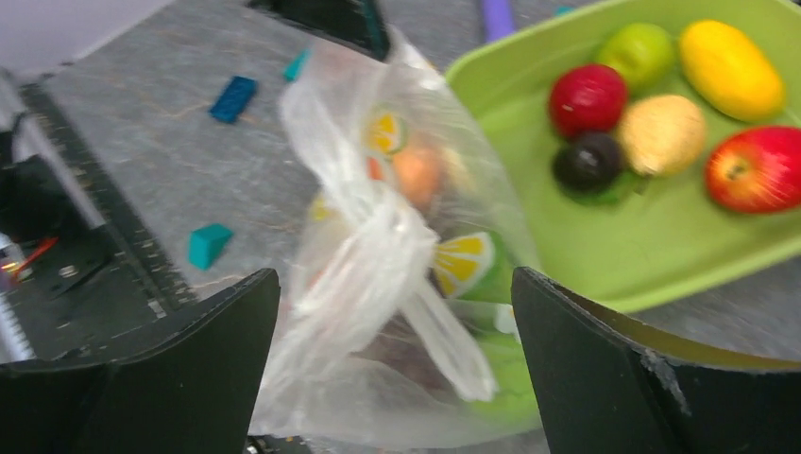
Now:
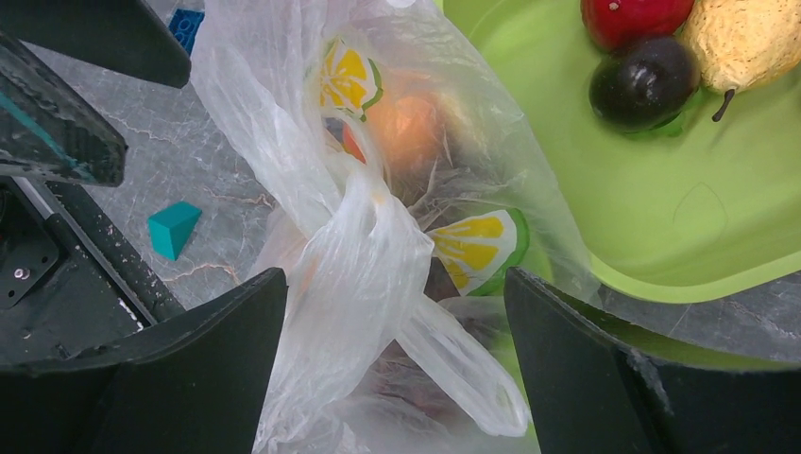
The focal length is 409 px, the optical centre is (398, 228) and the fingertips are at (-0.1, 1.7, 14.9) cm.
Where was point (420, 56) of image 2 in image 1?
[437, 120]
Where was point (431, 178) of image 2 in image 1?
[434, 206]
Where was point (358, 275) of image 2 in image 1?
[385, 256]
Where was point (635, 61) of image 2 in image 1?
[583, 147]
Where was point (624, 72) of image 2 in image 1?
[575, 154]
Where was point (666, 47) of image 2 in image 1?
[603, 140]
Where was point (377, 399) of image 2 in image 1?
[380, 364]
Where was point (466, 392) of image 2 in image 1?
[450, 359]
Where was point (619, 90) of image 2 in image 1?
[571, 166]
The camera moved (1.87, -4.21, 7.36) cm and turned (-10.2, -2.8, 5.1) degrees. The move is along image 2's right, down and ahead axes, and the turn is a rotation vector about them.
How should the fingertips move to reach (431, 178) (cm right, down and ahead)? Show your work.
Match in image 1: (434, 206)
Lens distortion: small
Corrected for the turn = (434, 206) rotated by (10.2, 2.8, -5.1) degrees = (450, 127)
Disparity in y = 127 - 178 = -51 px
Pixels from centre = 127 - 228 = -101 px
Depth = (focal length * move down - pixels from centre * move ahead) / disparity = (409 * (-4.21) - (-101) * 7.36) / (-51) = (-1721.89 - (-743.36)) / (-51) = -978.53 / (-51) = 19.2 cm
Right of the camera = (x - centre x) * depth / focal length = (431 - 398) * 19.2 / 409 = 1.5 cm
Down from the camera = (y - centre y) * depth / focal length = (178 - 228) * 19.2 / 409 = -2.3 cm
Offset = (right, down, depth) - fingertips = (1.5, -2.3, 19.2) - (-0.1, 1.7, 14.9) = (1.6, -4.0, 4.3) cm
If I closed now, would that point be between the fingertips? no
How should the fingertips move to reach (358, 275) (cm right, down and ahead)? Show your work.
Match in image 1: (385, 256)
Lens distortion: small
Corrected for the turn = (385, 256) rotated by (10.2, 2.8, -5.1) degrees = (404, 183)
Disparity in y = 183 - 275 = -92 px
Pixels from centre = 183 - 228 = -45 px
Depth = (focal length * move down - pixels from centre * move ahead) / disparity = (409 * (-4.21) - (-45) * 7.36) / (-92) = (-1721.89 - (-331.2)) / (-92) = -1390.69 / (-92) = 15.1 cm
Right of the camera = (x - centre x) * depth / focal length = (358 - 398) * 15.1 / 409 = -1.5 cm
Down from the camera = (y - centre y) * depth / focal length = (275 - 228) * 15.1 / 409 = 1.7 cm
Offset = (right, down, depth) - fingertips = (-1.5, 1.7, 15.1) - (-0.1, 1.7, 14.9) = (-1.4, 0.0, 0.2) cm
If I closed now, would that point be between the fingertips? yes
